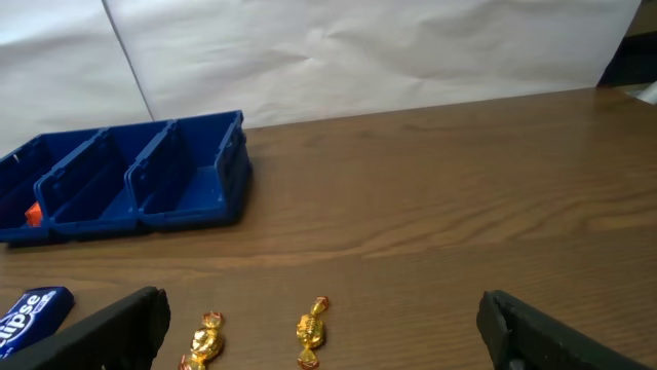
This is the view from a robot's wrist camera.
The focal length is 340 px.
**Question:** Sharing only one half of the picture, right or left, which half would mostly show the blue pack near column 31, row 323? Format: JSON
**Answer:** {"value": "left"}

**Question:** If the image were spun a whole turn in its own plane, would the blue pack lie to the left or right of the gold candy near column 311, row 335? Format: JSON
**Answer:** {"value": "left"}

